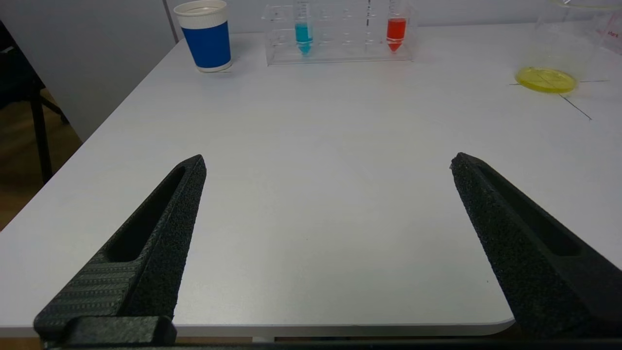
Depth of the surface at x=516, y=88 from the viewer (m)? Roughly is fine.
~0.41 m
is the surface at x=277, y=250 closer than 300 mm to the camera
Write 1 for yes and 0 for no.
1
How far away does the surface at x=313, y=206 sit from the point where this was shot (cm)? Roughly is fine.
~28 cm
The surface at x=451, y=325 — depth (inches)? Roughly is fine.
~8 in
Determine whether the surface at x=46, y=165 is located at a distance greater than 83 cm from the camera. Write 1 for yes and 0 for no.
1
